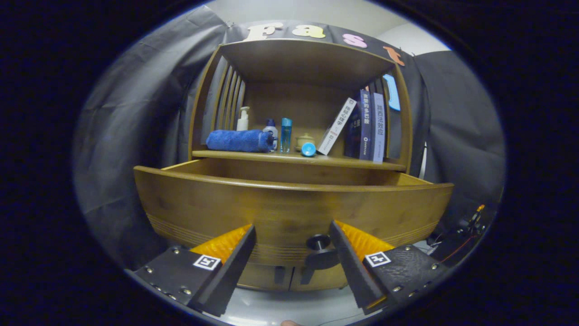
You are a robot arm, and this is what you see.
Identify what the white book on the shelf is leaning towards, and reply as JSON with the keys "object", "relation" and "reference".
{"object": "white book", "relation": "leaning towards", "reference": "dark blue books"}

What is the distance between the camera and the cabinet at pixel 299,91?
596 millimeters.

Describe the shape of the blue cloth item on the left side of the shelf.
It is a long, rounded roll lying on its side.

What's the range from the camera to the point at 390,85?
644 millimeters.

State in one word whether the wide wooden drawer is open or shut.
Open

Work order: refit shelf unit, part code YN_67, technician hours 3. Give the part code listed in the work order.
The part code listed is YN_67.

